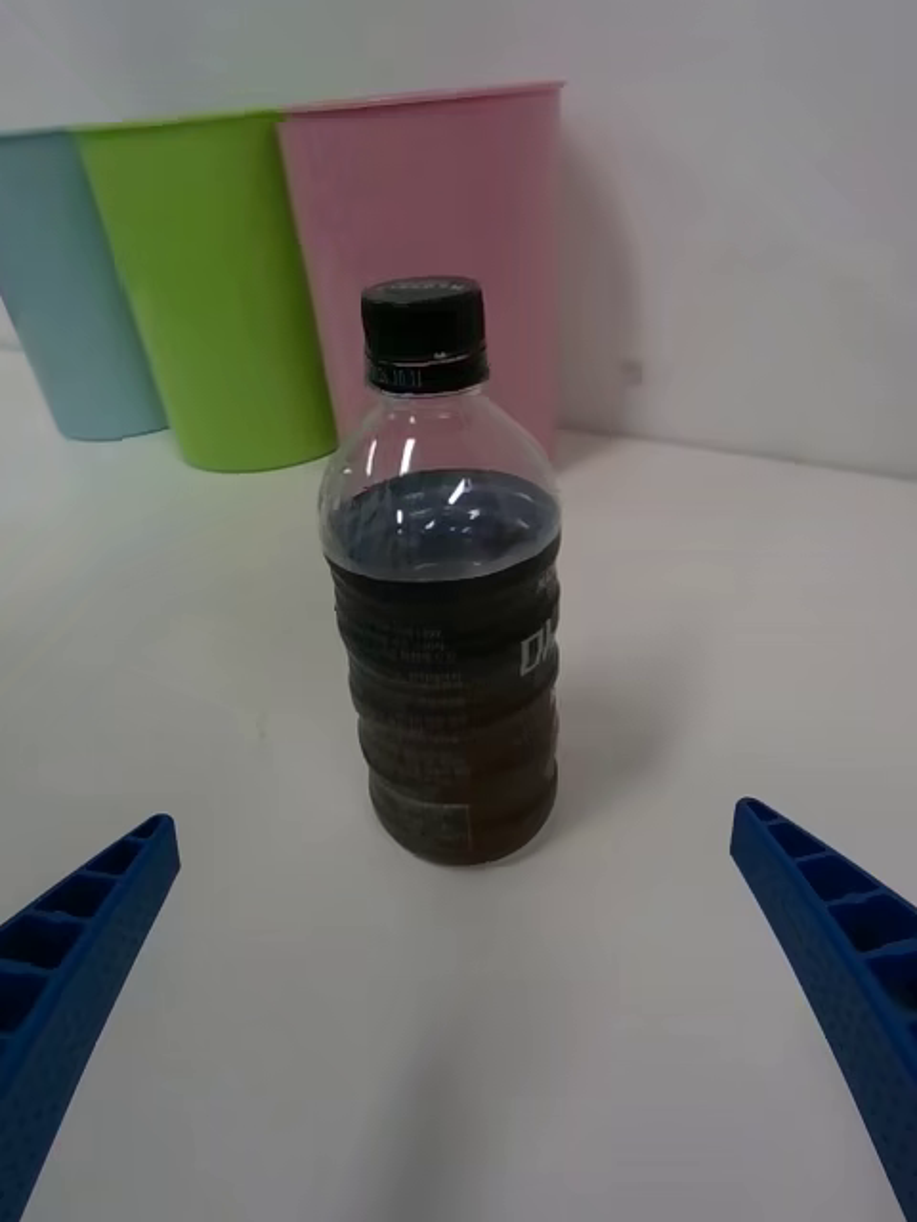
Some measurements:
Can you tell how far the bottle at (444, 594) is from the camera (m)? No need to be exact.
0.19 m
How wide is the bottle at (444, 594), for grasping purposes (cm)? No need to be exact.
6 cm
